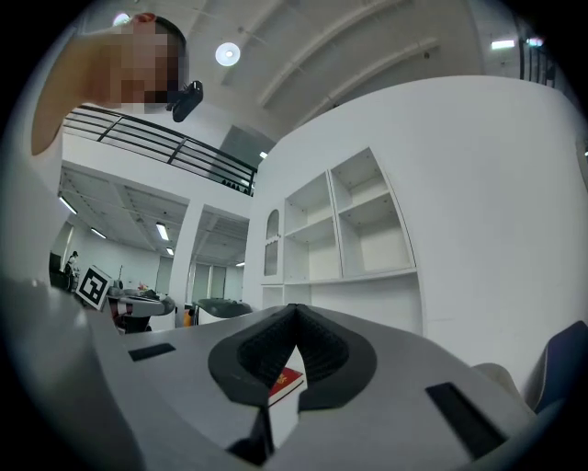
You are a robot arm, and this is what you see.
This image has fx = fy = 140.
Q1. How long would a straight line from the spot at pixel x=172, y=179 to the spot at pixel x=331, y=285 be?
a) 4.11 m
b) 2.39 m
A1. b)

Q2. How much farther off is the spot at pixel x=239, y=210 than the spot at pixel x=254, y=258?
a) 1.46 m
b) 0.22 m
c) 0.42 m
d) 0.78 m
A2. c)

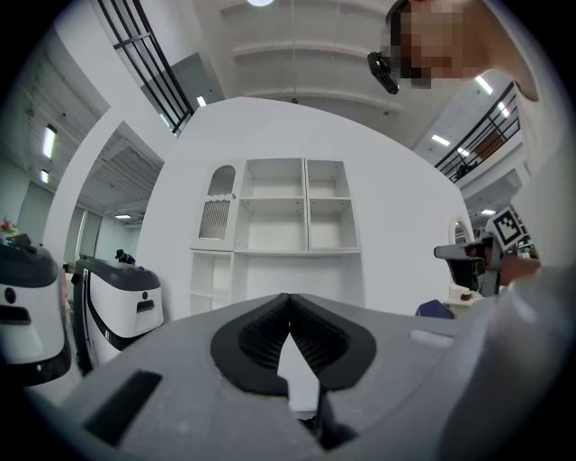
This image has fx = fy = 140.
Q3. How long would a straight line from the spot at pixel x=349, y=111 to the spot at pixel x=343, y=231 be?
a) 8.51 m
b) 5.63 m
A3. b)

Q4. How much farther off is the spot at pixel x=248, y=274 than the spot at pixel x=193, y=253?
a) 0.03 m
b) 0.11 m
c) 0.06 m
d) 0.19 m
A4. d)

